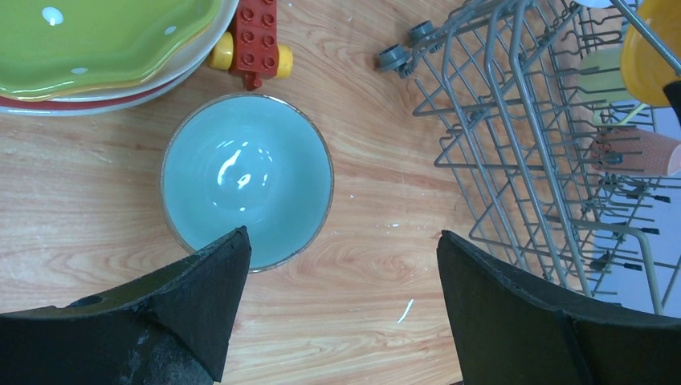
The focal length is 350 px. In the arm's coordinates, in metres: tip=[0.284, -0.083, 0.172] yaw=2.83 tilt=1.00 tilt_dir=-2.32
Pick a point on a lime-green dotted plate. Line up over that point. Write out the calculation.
Lime-green dotted plate: pixel (81, 46)
Where the gripper would land: (243, 214)
Error right in the image ≈ -0.096 m
Error up in the image ≈ 0.089 m
Image right, in the arm's axes = (cos(yaw), sin(yaw)) = (cos(2.83), sin(2.83)) = (-0.952, 0.307)
Image up, in the arm's axes = (-sin(yaw), cos(yaw)) = (-0.307, -0.952)
Move = error right × image right + error up × image up = -0.096 × (-0.952, 0.307) + 0.089 × (-0.307, -0.952) = (0.064, -0.114) m
Target = tip + move = (0.284, -0.083) + (0.064, -0.114) = (0.348, -0.197) m
Length of the move = √(0.064² + (-0.114)²) = 0.131 m
Lined up already (within 0.02 m)? 0.131 ≥ 0.02, so no
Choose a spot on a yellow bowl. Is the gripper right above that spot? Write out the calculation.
Yellow bowl: pixel (646, 71)
Where the gripper would land: (243, 214)
Error right in the image ≈ 0.333 m
Error up in the image ≈ 0.135 m
Image right, in the arm's axes = (cos(yaw), sin(yaw)) = (cos(2.83), sin(2.83)) = (-0.952, 0.307)
Image up, in the arm's axes = (-sin(yaw), cos(yaw)) = (-0.307, -0.952)
Move = error right × image right + error up × image up = 0.333 × (-0.952, 0.307) + 0.135 × (-0.307, -0.952) = (-0.358, -0.026) m
Target = tip + move = (0.284, -0.083) + (-0.358, -0.026) = (-0.074, -0.109) m
Length of the move = √((-0.358)² + (-0.026)²) = 0.359 m
Lined up (within 0.02 m)? 0.359 ≥ 0.02, so no
